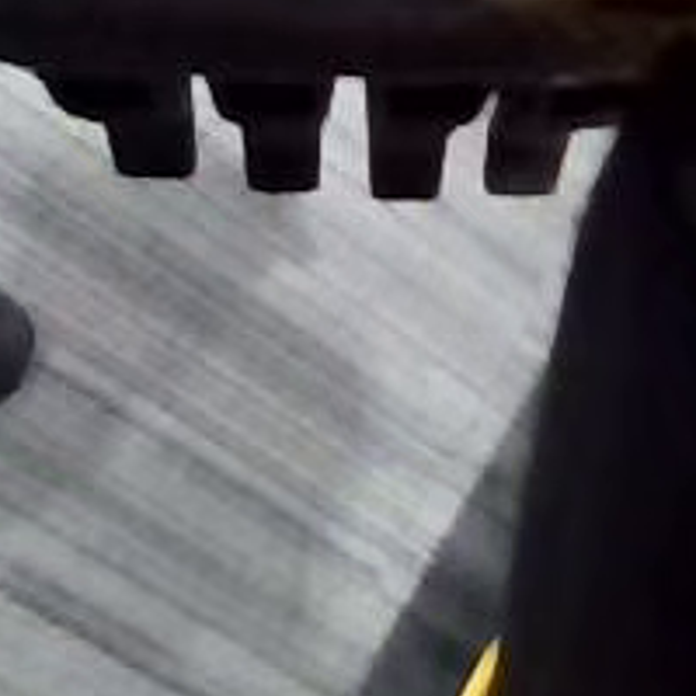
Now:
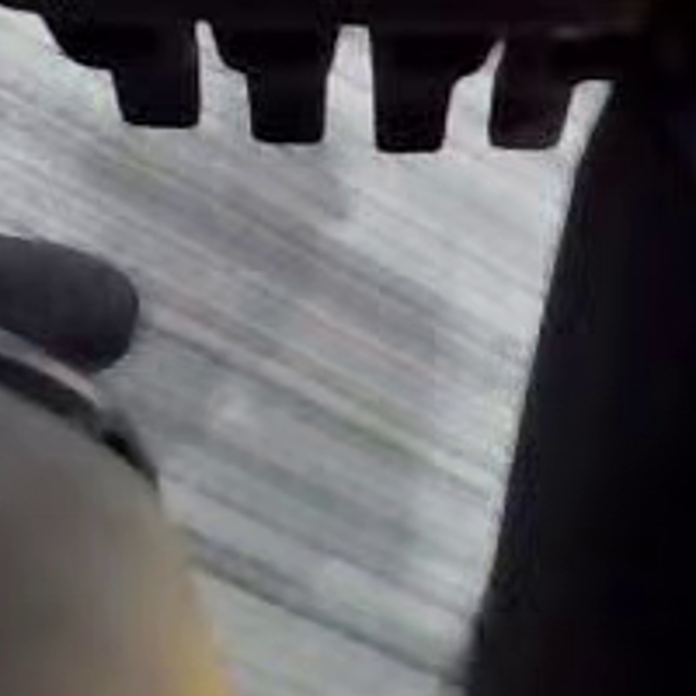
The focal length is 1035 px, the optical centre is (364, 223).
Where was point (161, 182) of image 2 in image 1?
[75, 219]
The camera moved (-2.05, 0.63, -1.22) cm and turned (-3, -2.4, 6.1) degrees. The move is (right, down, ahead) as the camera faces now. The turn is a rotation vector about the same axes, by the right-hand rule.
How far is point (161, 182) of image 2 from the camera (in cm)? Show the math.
Same point in image 1: (75, 219)
Lens distortion: small
Corrected for the turn = (75, 219) rotated by (3, 2.4, -6.1) degrees = (119, 193)
Disparity in x = 119 - 161 = -42 px
Pixels from centre = 119 - 364 = -245 px
Depth = (focal length · move right - pixels from centre · move ahead) / disparity = (1035 · (-2.05) - (-245) · (-1.22)) / (-42) = (-2121.75 - 298.9) / (-42) = -2420.65 / (-42) = 57.6 cm
